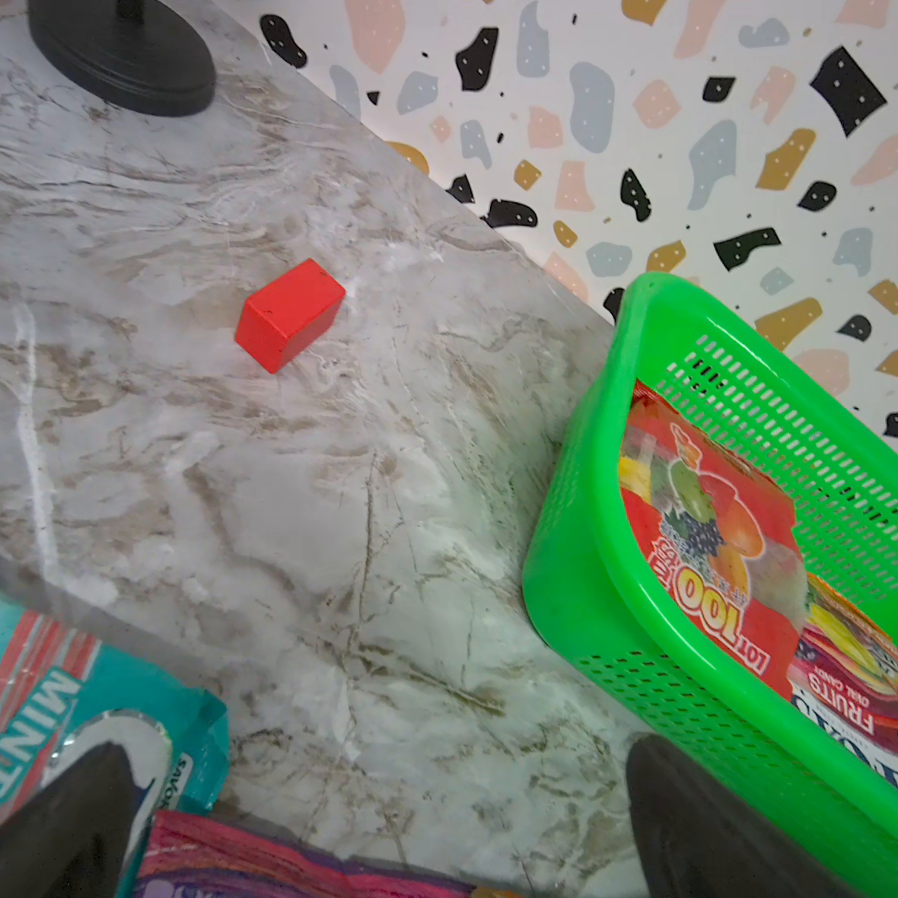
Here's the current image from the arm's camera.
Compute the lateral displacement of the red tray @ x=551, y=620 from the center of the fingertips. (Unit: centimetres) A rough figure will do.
red tray not found
